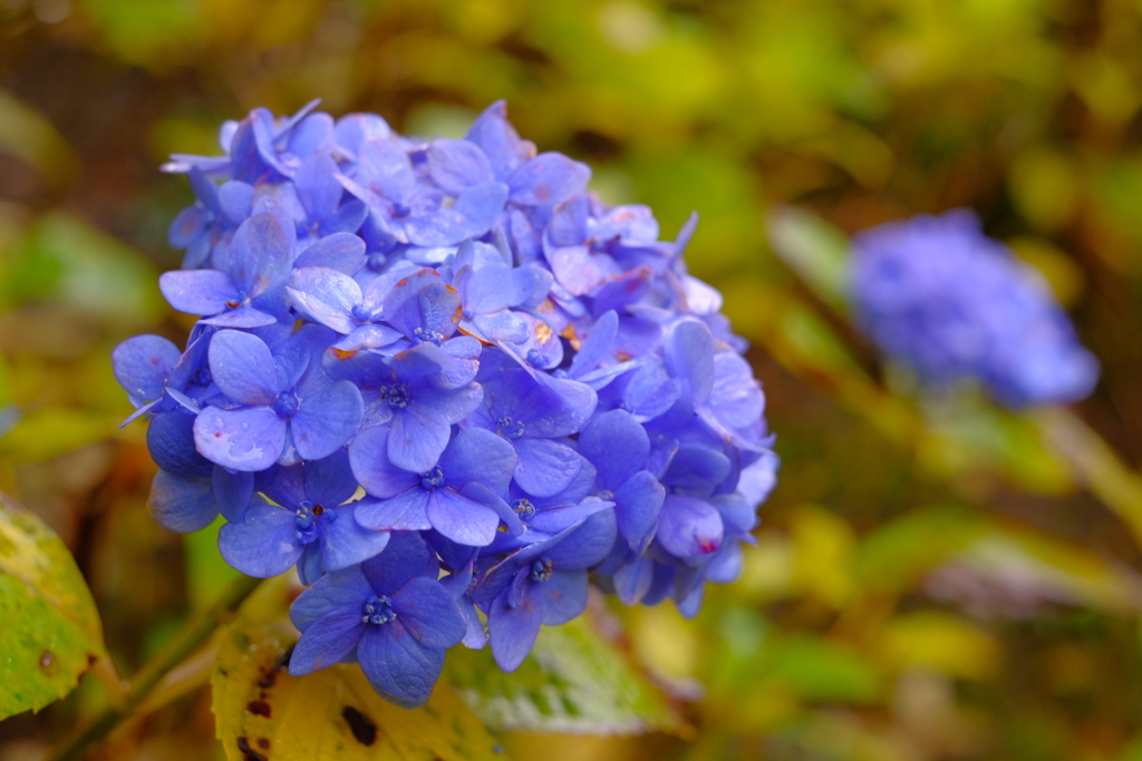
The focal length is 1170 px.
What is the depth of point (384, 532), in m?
0.230
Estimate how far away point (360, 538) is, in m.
0.230
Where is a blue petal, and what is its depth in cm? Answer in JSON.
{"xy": [460, 217], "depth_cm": 26.8}
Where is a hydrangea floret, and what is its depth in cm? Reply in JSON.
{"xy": [442, 390], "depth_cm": 23.7}
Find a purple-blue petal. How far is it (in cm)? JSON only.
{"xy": [240, 437], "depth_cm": 23.4}
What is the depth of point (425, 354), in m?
0.230
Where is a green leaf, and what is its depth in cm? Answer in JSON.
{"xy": [561, 688], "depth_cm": 32.2}
